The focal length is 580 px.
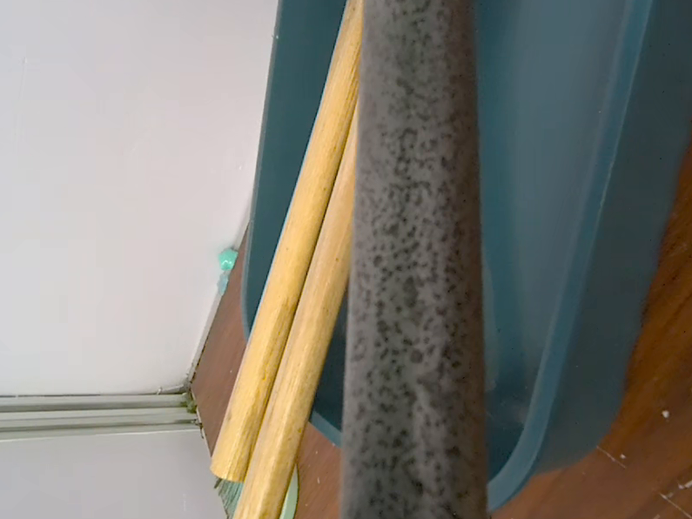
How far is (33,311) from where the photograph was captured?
23.30 inches

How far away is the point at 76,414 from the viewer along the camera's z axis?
0.650 metres

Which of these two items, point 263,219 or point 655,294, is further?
point 263,219

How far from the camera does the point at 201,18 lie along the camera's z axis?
0.486 metres

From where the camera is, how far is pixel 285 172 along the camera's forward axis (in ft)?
1.211

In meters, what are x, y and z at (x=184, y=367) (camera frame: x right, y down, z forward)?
(-0.188, 0.124, 0.717)

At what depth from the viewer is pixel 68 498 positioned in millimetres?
587

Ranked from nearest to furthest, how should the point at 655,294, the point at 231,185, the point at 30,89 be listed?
1. the point at 655,294
2. the point at 30,89
3. the point at 231,185

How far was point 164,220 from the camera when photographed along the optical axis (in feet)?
1.923

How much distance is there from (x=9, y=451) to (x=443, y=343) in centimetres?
64.5

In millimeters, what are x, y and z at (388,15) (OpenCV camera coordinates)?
(8, -41, 109)

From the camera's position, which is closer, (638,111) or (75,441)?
(638,111)

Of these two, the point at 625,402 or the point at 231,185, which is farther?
the point at 231,185

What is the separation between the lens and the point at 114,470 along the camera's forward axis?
627mm

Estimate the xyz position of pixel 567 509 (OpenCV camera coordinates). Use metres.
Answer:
(0.094, 0.099, 0.231)

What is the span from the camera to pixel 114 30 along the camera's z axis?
18.47 inches

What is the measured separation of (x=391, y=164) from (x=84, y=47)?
1.452 ft

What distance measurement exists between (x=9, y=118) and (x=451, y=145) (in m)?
0.474

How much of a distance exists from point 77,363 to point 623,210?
0.617m

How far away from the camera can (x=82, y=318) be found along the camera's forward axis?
619 millimetres

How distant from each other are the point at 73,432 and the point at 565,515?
562 millimetres

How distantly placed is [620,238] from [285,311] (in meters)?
0.190

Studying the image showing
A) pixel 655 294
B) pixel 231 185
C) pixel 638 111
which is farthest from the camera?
pixel 231 185
